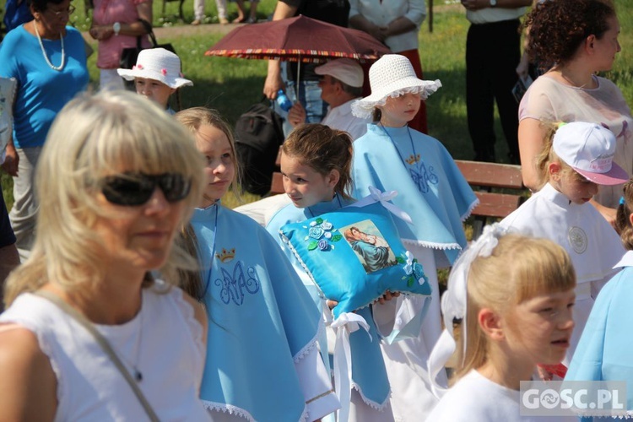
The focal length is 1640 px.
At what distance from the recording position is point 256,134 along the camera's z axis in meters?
13.6

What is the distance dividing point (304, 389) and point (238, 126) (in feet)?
25.4

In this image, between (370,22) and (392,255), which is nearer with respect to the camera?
(392,255)

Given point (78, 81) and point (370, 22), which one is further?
point (370, 22)

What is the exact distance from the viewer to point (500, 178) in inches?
466

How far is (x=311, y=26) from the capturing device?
11.4 m

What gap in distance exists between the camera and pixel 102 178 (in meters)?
3.22

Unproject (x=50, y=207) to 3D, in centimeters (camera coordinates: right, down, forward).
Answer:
(-54, -1, 334)

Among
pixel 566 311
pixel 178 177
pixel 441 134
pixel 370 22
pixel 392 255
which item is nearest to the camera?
pixel 178 177

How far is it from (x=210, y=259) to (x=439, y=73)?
15.2 m

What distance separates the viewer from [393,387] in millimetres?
9045

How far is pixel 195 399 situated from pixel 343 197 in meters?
4.05

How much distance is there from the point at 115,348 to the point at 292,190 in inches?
161

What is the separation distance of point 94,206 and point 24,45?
27.2 feet

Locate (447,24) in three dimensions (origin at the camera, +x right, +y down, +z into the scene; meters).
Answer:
(2.06, -2.93, 25.75)

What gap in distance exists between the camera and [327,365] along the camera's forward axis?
7071mm

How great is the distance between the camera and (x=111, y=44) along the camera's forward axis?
46.0 feet

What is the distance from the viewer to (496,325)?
14.9 ft

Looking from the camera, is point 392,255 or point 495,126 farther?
point 495,126

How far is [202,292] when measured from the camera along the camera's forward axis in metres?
5.77

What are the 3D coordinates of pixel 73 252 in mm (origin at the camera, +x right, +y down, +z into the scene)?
(-489, 84, 3297)

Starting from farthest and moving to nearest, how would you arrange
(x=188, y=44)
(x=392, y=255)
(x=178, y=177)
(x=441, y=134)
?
(x=188, y=44) > (x=441, y=134) > (x=392, y=255) > (x=178, y=177)

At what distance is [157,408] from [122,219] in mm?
467
